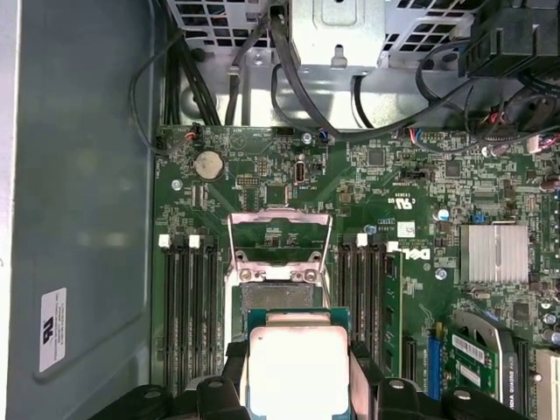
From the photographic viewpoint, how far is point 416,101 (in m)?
0.273

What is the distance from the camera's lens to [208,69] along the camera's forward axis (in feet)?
0.896

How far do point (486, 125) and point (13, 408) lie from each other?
307 mm

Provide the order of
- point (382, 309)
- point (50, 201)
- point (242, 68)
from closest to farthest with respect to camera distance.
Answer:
point (50, 201) → point (382, 309) → point (242, 68)

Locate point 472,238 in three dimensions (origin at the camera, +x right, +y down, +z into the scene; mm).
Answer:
(139, 18, 247)

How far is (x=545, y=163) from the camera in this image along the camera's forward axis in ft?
0.853

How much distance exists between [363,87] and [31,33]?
8.67 inches

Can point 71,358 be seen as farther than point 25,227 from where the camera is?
Yes

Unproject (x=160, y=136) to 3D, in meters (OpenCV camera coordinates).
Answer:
(-0.083, -0.054, 0.243)

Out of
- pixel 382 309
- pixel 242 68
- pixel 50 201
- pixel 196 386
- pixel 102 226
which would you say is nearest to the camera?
pixel 196 386

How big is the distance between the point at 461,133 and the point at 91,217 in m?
0.254

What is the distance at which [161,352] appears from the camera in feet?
0.810

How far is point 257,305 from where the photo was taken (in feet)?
0.813

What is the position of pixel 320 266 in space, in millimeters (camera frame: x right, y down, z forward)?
(30, 38, 250)

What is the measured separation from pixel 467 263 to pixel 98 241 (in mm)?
239

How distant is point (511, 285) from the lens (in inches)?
10.07

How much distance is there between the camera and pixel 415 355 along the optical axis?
0.246 meters

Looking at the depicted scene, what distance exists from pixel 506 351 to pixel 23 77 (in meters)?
0.250

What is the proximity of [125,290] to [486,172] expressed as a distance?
26.6 cm

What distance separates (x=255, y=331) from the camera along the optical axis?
148mm

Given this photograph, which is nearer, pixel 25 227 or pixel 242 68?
pixel 25 227

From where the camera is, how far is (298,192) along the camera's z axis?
25.5 centimetres
